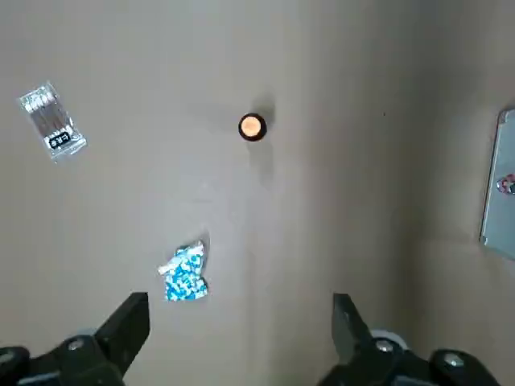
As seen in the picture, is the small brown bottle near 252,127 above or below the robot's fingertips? above
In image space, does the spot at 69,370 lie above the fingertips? no
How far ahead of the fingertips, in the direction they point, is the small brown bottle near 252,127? 0.325 m
